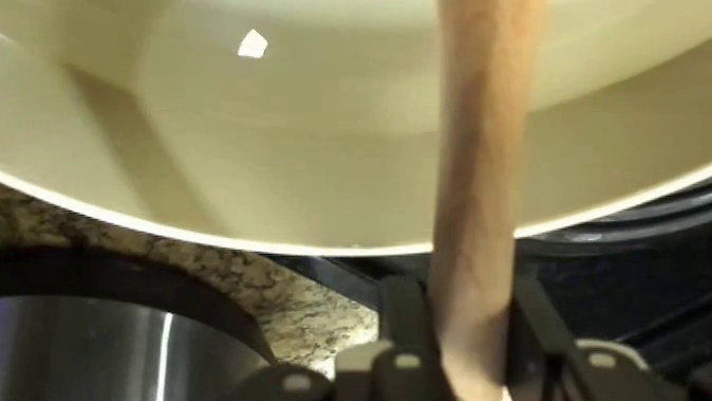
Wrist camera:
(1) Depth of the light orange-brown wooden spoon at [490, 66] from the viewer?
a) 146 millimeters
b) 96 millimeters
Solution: a
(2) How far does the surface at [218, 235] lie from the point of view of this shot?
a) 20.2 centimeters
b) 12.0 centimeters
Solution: a
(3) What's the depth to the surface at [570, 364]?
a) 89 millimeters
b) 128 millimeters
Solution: b
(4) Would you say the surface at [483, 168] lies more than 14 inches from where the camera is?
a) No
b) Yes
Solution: a
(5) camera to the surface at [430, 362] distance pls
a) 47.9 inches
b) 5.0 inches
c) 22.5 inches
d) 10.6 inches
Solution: b
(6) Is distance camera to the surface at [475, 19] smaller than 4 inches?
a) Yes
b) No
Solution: b
